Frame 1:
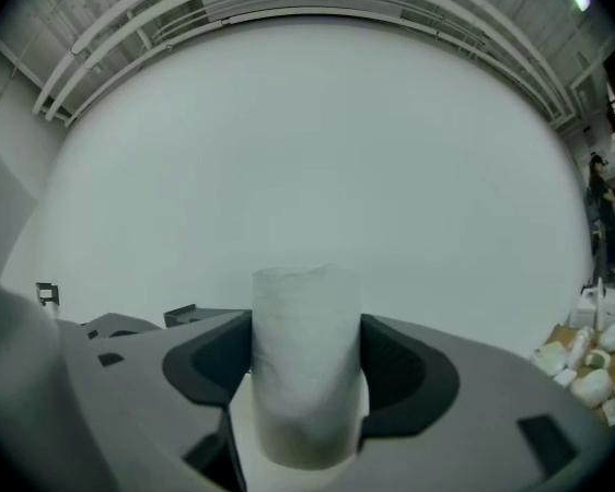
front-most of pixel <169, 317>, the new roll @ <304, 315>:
new roll @ <304, 315>
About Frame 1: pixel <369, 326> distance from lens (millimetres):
94
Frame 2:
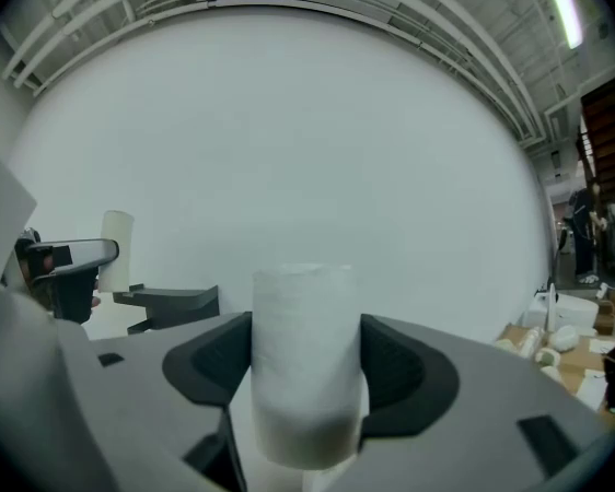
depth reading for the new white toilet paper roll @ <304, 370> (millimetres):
71
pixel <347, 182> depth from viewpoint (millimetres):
335
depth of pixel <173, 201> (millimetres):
283
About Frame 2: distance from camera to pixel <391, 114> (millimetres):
346
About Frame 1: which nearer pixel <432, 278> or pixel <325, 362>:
pixel <325, 362>
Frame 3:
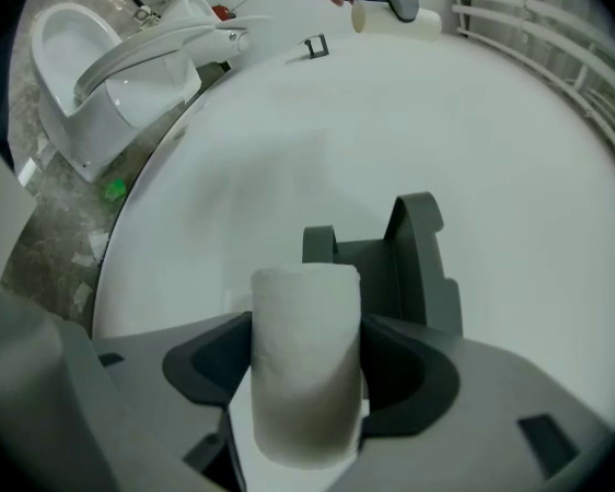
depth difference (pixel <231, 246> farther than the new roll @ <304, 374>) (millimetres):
171
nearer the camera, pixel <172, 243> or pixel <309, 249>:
pixel <309, 249>
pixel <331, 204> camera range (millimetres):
219
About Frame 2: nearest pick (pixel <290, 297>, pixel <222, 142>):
pixel <290, 297>
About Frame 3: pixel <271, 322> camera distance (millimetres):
76
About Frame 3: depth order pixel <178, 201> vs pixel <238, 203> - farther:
pixel <178, 201>
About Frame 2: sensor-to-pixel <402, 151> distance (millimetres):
350
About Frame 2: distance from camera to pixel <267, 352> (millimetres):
76
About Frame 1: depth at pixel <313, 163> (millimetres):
299
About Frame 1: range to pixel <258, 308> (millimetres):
98
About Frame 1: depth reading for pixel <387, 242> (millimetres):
292
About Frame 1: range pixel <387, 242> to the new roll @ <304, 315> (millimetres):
257
